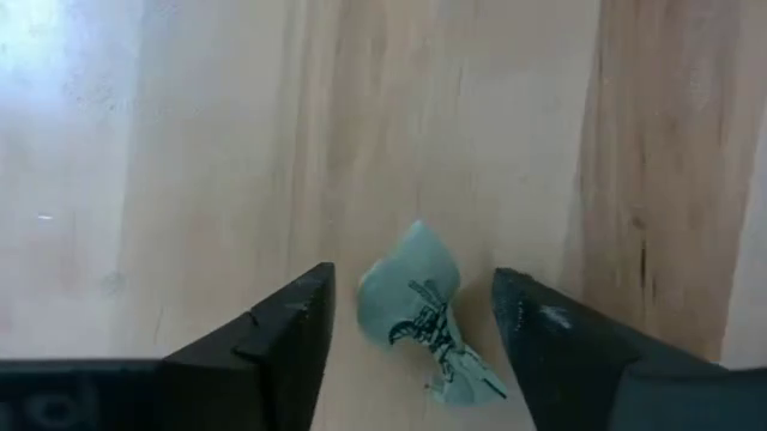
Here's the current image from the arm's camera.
Distance and direction, both horizontal and vertical, from the gripper's aim to the small pale grey-green packet @ (411, 281)? (in cm) 0.4 centimetres to the left, then 0.6 centimetres up
